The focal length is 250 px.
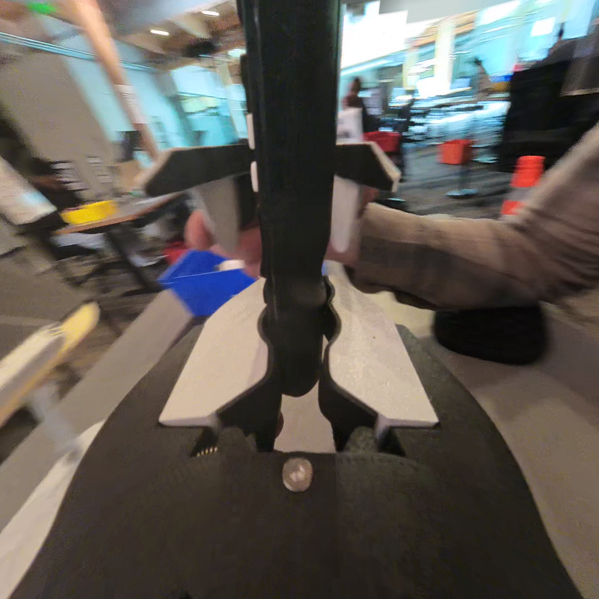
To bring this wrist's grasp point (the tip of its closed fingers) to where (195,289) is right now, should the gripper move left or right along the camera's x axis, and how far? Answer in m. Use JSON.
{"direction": "left", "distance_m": 0.195}

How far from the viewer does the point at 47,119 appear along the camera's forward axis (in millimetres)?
4940

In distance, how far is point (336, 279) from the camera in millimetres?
120

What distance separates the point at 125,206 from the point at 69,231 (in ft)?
1.643

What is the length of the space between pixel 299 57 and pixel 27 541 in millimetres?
440

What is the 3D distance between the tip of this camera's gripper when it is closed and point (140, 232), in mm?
4214

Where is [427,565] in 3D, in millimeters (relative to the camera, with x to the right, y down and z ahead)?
(20, 41, 39)

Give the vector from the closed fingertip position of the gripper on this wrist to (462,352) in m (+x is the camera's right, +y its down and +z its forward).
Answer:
(0.205, 0.077, 0.173)

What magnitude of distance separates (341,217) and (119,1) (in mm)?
5189

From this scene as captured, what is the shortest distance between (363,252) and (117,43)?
25.432 ft

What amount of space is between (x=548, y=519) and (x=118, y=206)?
124.69 inches

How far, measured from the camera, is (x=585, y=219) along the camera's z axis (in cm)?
25.0

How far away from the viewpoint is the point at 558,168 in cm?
27.6

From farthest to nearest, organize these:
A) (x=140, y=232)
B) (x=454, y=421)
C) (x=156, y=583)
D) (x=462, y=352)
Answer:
(x=140, y=232), (x=462, y=352), (x=454, y=421), (x=156, y=583)

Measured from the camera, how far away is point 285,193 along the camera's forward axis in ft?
0.208

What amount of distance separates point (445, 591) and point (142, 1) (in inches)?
203.40

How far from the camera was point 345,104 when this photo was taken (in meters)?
2.256

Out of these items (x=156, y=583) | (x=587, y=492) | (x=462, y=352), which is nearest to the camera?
(x=156, y=583)

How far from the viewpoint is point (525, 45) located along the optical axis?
375.5cm

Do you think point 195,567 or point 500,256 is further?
point 500,256

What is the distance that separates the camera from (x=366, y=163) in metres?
0.101

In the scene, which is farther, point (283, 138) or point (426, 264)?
point (426, 264)

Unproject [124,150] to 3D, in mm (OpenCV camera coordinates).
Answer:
(-1434, -1222, 2058)

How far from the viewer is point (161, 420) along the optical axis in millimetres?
62

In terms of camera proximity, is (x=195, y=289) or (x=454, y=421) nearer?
(x=454, y=421)

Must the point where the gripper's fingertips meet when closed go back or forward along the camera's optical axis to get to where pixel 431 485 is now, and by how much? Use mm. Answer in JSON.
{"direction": "back", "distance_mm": 95}

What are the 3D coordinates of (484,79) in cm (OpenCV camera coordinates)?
(176.7, -209.4, 239.4)
